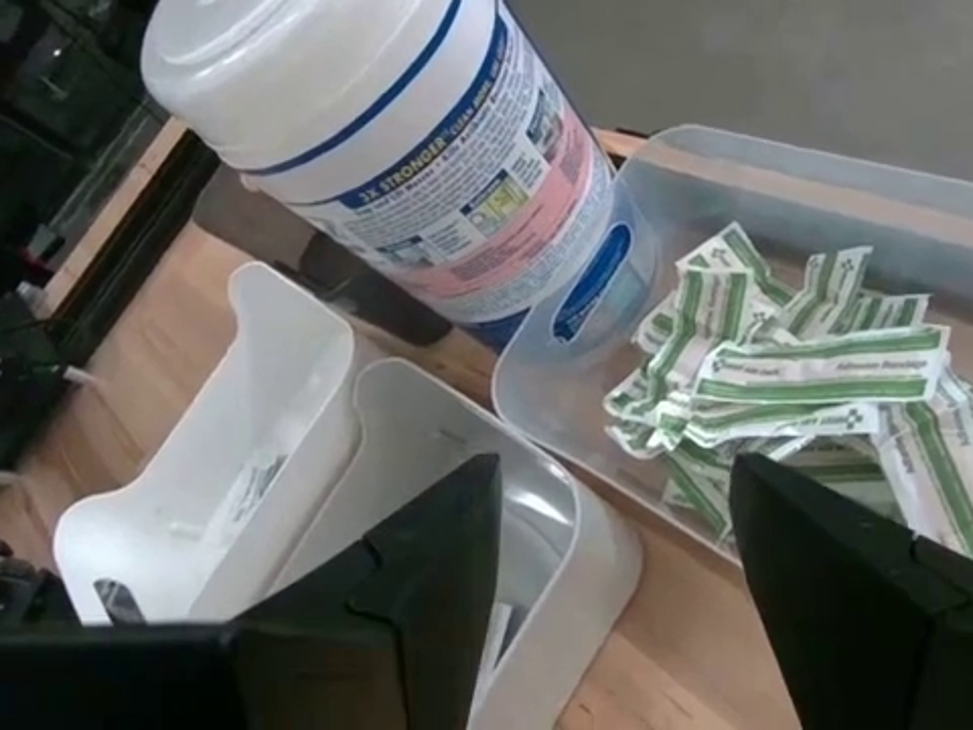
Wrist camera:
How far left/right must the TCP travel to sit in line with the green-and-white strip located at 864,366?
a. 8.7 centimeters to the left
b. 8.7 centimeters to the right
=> b
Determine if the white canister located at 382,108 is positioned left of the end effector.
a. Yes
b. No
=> a
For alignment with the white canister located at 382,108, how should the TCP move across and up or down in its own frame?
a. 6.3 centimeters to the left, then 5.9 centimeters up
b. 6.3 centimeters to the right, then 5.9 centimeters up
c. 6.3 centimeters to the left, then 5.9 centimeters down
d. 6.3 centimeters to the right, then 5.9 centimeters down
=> a
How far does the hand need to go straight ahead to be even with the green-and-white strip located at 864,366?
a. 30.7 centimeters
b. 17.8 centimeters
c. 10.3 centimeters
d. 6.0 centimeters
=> c
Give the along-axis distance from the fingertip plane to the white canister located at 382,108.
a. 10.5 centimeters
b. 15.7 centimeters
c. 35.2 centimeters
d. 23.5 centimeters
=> a
